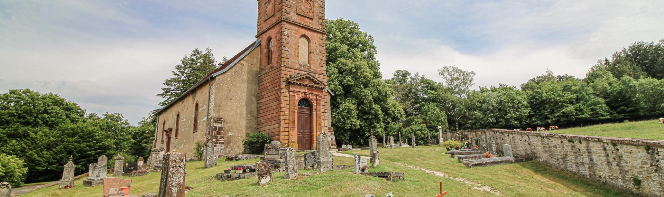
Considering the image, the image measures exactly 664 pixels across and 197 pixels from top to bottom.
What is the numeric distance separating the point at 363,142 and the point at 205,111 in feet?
56.8

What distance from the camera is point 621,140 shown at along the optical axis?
11555 mm

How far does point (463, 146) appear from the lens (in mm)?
25281

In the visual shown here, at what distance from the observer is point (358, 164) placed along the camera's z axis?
1328 centimetres

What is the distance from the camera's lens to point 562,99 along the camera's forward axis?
4038cm

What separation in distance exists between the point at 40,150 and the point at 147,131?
20.9 m

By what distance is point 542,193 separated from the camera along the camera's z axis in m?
11.9

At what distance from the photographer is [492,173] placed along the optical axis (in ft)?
50.8

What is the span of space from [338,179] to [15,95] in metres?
34.6

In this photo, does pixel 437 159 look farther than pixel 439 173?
Yes

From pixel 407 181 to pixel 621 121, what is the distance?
40463mm

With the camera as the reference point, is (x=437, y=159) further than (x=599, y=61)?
No

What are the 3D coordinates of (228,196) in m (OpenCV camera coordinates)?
(-2.97, 2.81, 10.00)

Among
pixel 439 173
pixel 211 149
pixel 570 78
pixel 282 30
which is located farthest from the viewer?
pixel 570 78

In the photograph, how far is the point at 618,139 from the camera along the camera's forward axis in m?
11.7

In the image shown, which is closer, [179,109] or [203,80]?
[203,80]

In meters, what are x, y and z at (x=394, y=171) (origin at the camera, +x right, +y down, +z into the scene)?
(2.59, 3.00, 14.37)

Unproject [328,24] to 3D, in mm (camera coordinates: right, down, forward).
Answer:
(-392, -7981, 37688)

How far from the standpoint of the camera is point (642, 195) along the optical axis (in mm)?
10680

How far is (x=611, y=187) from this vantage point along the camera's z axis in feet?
39.0

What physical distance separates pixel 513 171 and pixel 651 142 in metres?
5.93

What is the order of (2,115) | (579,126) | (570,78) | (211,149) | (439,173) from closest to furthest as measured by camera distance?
(439,173)
(211,149)
(2,115)
(579,126)
(570,78)

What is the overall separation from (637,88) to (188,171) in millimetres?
46641
